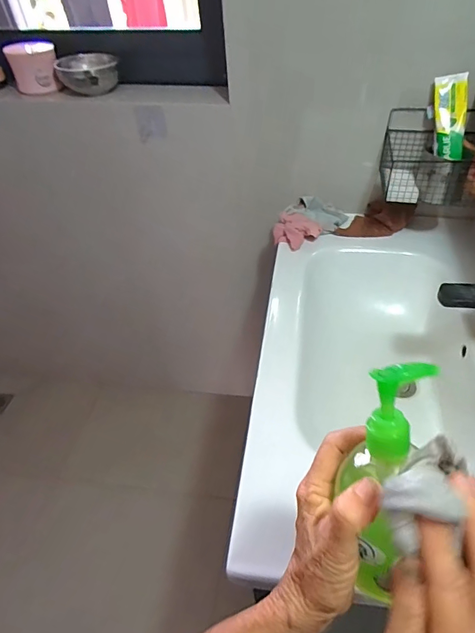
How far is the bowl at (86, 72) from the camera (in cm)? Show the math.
Opposite edges: (55, 74), (118, 74)
Real size ≈ 14.0 cm
Size in the image = 118 - 55 = 63 px
Focal length ≈ 420 px
Depth = focal length × real size / size in the image = 420 × 14.0 / 63 = 93.3 cm
